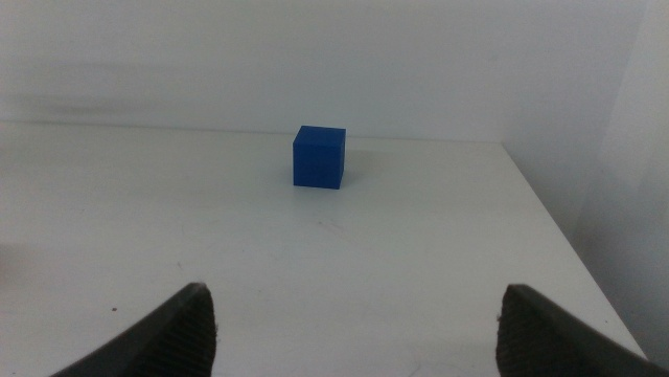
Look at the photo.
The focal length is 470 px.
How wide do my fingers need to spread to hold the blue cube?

5.2cm

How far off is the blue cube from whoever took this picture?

48.7cm

